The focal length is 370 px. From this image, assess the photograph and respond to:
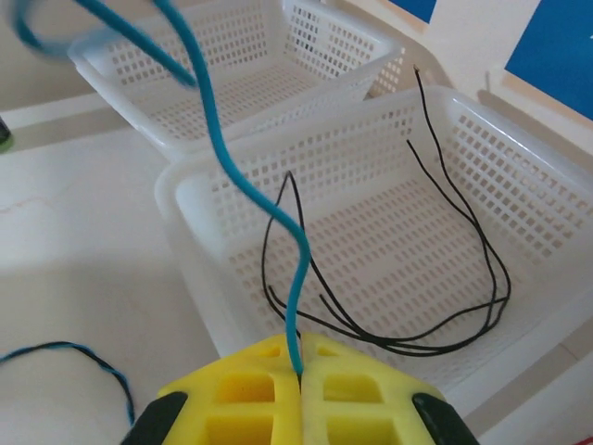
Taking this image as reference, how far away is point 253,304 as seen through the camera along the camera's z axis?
33.8 centimetres

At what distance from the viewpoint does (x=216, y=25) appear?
533 mm

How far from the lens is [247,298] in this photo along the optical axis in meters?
0.342

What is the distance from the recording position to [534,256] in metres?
0.370

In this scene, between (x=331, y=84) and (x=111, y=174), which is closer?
(x=331, y=84)

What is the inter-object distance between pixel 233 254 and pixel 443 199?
256mm

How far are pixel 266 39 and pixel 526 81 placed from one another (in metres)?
0.392

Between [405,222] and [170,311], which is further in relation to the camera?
[405,222]

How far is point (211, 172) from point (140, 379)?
18.2 centimetres

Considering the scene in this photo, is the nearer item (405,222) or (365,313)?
(365,313)

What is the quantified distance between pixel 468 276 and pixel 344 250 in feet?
0.422

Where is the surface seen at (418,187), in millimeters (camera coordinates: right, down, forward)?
(152, -43, 448)

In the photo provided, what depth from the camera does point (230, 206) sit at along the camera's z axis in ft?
1.156

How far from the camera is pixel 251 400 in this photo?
0.241 feet

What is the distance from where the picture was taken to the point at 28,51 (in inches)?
20.22

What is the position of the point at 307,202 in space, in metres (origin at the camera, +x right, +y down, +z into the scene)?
(0.014, -0.022, 0.405)

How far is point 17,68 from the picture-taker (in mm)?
521

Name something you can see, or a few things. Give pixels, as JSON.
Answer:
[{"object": "blue cable", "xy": [300, 271]}]
